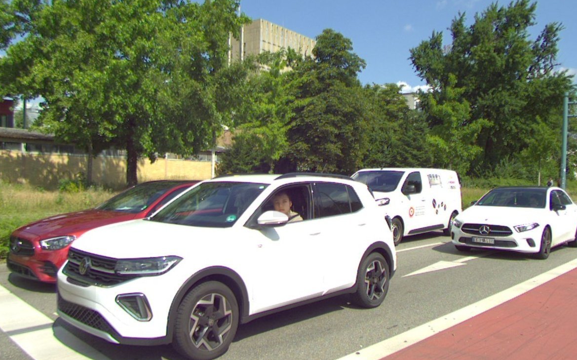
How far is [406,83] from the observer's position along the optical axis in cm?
5257

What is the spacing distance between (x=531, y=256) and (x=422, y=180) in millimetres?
3579

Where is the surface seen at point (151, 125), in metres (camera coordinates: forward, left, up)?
(17.33, 4.93, 1.88)

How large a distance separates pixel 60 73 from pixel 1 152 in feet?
38.5

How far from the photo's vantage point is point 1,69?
22.5 meters

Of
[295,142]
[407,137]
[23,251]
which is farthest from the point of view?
[407,137]

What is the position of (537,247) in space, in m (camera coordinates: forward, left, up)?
(9.87, -4.79, -1.26)

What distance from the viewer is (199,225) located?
14.4 ft

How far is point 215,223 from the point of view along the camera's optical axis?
4.45m

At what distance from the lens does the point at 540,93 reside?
47755 millimetres

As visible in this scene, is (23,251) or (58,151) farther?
(58,151)

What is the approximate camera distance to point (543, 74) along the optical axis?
173 ft

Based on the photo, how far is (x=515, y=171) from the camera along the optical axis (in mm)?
49934

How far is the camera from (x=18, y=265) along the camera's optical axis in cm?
645

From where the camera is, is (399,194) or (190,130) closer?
(399,194)

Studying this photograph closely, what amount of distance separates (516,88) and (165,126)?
40081mm

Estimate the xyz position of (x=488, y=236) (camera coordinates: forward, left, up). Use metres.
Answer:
(10.49, -4.11, -1.12)

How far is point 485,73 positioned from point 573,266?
41917mm

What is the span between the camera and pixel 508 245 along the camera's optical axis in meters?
9.95

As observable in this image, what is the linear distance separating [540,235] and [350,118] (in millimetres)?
24726

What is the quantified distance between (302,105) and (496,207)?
24326 millimetres

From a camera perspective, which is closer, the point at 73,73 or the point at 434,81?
the point at 73,73

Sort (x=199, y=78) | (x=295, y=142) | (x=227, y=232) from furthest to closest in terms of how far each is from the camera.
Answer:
(x=295, y=142) > (x=199, y=78) > (x=227, y=232)
